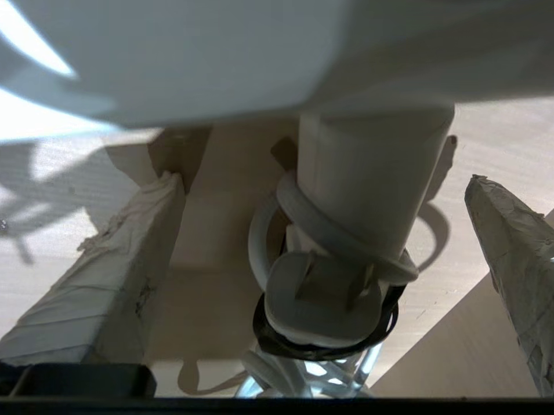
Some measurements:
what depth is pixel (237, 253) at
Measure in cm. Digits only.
15.3
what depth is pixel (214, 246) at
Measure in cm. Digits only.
14.8
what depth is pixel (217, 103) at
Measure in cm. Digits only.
11.1
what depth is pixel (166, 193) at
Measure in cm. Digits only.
10.7
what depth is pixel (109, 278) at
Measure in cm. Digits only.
7.7
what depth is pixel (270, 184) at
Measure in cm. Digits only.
13.4
